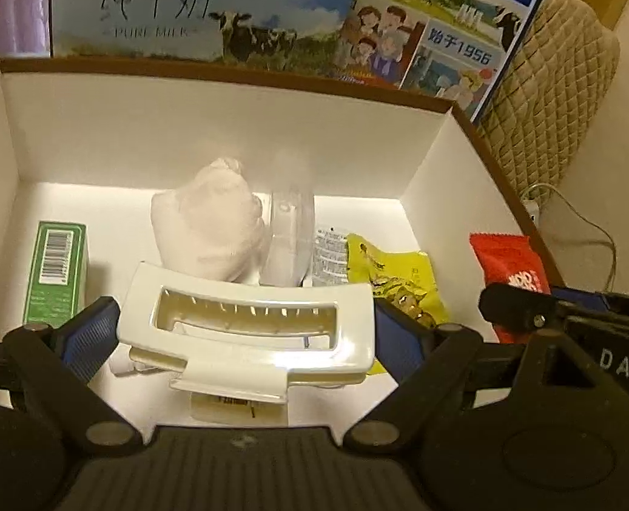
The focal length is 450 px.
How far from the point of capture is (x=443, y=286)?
0.366 metres

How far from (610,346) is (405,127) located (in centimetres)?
26.0

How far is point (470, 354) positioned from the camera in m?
0.099

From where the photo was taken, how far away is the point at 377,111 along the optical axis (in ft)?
1.079

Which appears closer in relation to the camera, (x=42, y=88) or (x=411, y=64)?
(x=42, y=88)

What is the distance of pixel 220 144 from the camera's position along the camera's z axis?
32.0cm

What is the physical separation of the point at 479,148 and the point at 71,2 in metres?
0.328

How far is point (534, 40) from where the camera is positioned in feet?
1.899

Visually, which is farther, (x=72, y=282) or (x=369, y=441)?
(x=72, y=282)

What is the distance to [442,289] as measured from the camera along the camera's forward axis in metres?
0.366

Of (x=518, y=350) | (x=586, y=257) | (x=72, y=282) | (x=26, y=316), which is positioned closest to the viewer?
(x=518, y=350)

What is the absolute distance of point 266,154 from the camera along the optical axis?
33.8cm

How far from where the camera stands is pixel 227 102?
0.952ft

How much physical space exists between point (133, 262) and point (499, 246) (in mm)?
235

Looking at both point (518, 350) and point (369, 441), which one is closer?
point (369, 441)

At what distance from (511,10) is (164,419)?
0.487 m

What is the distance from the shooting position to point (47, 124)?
0.863 ft

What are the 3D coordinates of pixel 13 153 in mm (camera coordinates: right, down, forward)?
(-218, -70, 273)

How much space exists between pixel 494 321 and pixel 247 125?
21.1cm

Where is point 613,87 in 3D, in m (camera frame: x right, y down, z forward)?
(0.636, -0.312, 0.744)

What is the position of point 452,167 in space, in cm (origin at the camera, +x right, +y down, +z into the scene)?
(11.2, -6.7, 35.1)

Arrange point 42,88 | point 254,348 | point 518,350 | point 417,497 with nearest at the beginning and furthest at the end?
point 417,497
point 518,350
point 254,348
point 42,88

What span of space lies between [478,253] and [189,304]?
141 millimetres
